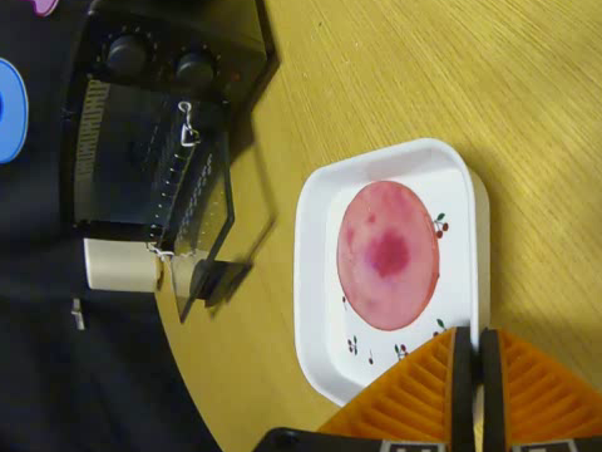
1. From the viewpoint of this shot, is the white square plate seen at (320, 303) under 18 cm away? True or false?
false
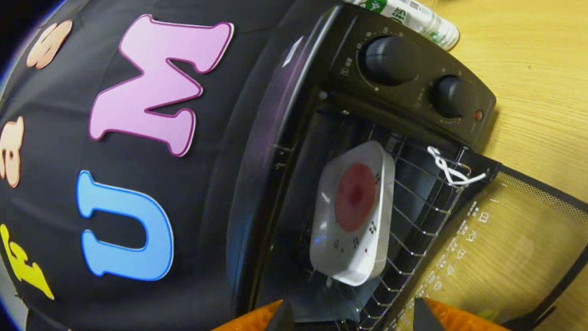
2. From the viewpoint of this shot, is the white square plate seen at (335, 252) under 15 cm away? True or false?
false
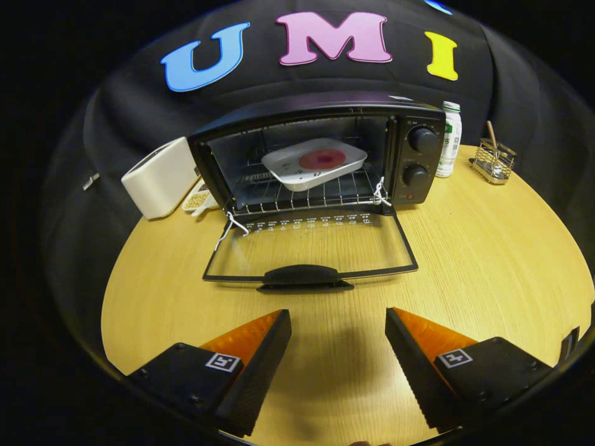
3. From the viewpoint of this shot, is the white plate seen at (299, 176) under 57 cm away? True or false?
true
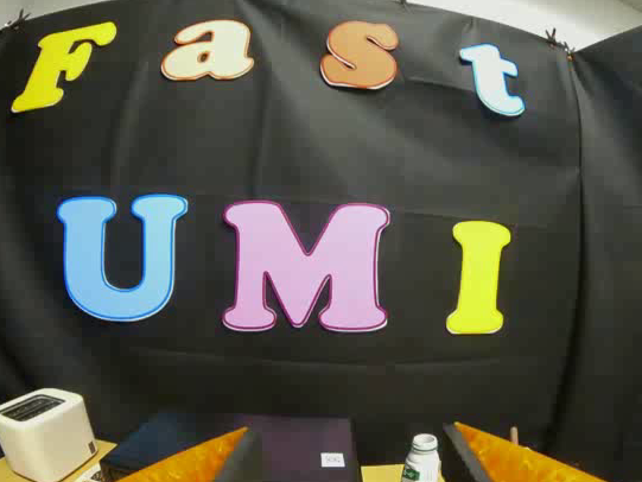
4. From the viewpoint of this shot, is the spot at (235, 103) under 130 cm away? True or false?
true
